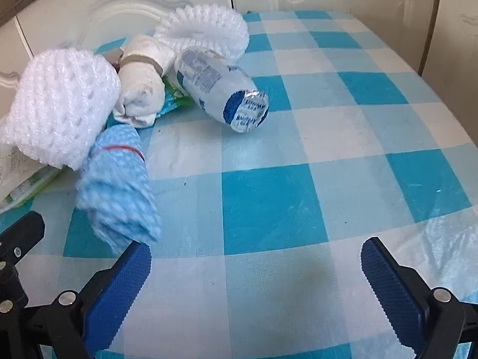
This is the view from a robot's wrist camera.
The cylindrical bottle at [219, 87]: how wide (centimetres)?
3.8 cm
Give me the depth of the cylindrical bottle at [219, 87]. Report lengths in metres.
0.165 m
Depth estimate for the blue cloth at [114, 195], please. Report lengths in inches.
4.3 in
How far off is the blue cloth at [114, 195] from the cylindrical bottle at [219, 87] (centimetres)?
9.7 cm
